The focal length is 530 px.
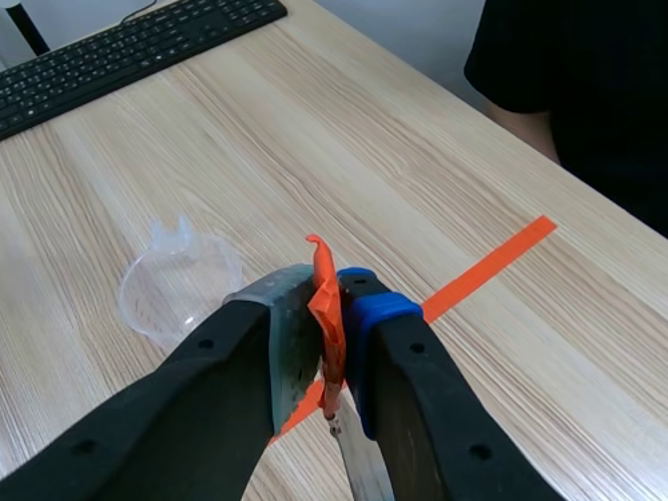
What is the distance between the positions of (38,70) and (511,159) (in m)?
0.63

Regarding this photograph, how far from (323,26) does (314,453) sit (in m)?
0.59

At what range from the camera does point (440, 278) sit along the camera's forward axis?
478 millimetres

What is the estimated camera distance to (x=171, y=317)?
470 millimetres

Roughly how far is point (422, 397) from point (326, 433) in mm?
356

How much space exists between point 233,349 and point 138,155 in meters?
0.60

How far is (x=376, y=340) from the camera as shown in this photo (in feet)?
0.32

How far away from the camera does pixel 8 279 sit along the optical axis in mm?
546

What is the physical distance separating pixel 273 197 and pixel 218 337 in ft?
1.58

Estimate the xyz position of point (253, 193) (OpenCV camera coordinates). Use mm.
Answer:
(-86, -61, 576)

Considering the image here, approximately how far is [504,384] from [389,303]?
0.35 meters

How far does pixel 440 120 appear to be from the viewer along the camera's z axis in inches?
23.80

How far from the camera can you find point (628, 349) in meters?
0.41

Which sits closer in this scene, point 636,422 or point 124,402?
point 124,402

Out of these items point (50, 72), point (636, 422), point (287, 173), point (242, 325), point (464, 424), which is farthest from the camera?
point (50, 72)

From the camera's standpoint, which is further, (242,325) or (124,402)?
(242,325)

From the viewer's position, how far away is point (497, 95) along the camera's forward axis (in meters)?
0.65

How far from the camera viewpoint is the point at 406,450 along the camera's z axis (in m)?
0.08

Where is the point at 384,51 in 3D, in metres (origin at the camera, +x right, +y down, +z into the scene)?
(0.067, -0.263, 0.698)

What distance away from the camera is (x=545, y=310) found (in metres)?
0.44

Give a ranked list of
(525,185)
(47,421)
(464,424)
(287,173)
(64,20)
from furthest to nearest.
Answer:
1. (64,20)
2. (287,173)
3. (525,185)
4. (47,421)
5. (464,424)

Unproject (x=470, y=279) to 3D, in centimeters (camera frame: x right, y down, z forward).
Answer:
(12.6, 2.7, 47.3)

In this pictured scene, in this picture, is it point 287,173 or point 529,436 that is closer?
point 529,436
